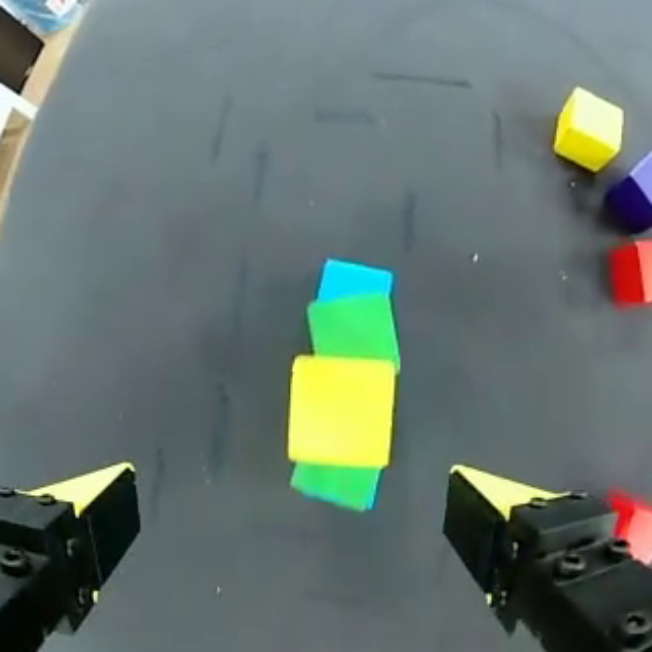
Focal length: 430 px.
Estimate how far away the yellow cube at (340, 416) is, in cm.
13.0
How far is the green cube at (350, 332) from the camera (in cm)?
15.4
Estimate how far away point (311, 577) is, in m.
0.20
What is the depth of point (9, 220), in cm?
27.4
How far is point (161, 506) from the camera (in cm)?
22.4
